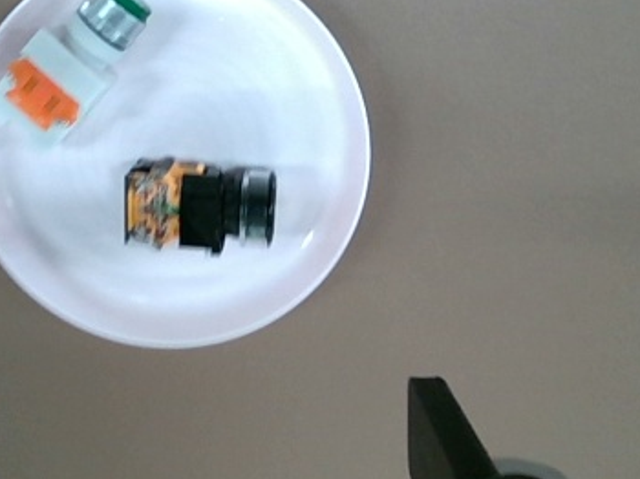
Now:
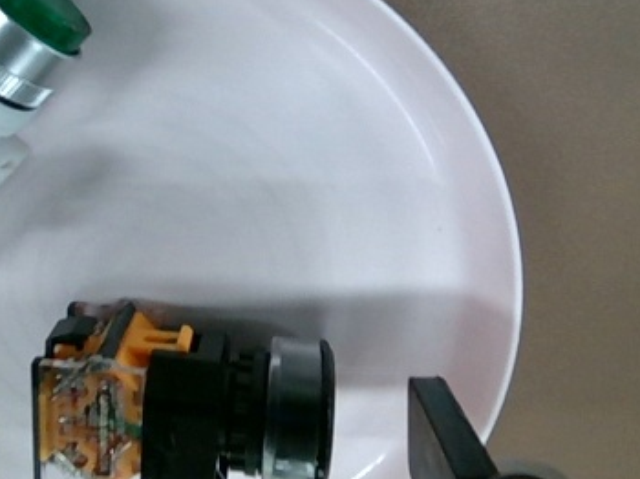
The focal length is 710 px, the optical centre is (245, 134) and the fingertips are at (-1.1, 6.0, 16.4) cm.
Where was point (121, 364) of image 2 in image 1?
[169, 178]
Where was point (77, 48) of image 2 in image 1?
[145, 20]
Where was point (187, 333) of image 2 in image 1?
[201, 166]
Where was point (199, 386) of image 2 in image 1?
[208, 187]
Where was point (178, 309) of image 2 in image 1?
[196, 160]
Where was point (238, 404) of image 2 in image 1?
[227, 197]
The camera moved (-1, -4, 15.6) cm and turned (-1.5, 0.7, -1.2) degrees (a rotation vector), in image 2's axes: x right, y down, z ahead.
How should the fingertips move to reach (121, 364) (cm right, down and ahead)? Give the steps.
In image 1: (169, 178)
Lens distortion: small
Corrected for the turn = (169, 178) rotated by (1.5, -0.7, 1.2) degrees = (160, 158)
Shift in y = 158 - 364 = -206 px
Pixels from centre = 158 - 134 = 24 px
Depth = (focal length * move down - pixels from centre * move ahead) / shift = (710 * (-4) - 24 * 15.6) / (-206) = (-2840 - 374.4) / (-206) = -3214.4 / (-206) = 15.6 cm
Right of the camera = (x - centre x) * depth / focal length = (121 - 245) * 15.6 / 710 = -2.7 cm
Down from the camera = (y - centre y) * depth / focal length = (364 - 134) * 15.6 / 710 = 5.1 cm
Offset = (right, down, depth) - fingertips = (-2.7, 5.1, 15.6) - (-1.1, 6.0, 16.4) = (-1.6, -0.9, -0.8) cm
Between the fingers? yes
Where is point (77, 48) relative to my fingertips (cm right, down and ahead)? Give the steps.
In image 1: (145, 20)
Lens distortion: small
Corrected for the turn = (145, 20) rotated by (1.5, -0.7, 1.2) degrees = (138, -2)
Shift in x = 138 - 77 = 61 px
Pixels from centre = 138 - 245 = -107 px
Depth = (focal length * move right - pixels from centre * move ahead) / shift = (710 * (-1) - (-107) * 15.6) / 61 = (-710 - (-1669.2)) / 61 = 959.2 / 61 = 15.7 cm
Right of the camera = (x - centre x) * depth / focal length = (77 - 245) * 15.7 / 710 = -3.7 cm
Down from the camera = (y - centre y) * depth / focal length = (48 - 134) * 15.7 / 710 = -1.9 cm
Offset = (right, down, depth) - fingertips = (-3.7, -1.9, 15.7) - (-1.1, 6.0, 16.4) = (-2.6, -7.9, -0.7) cm
Between the fingers? no
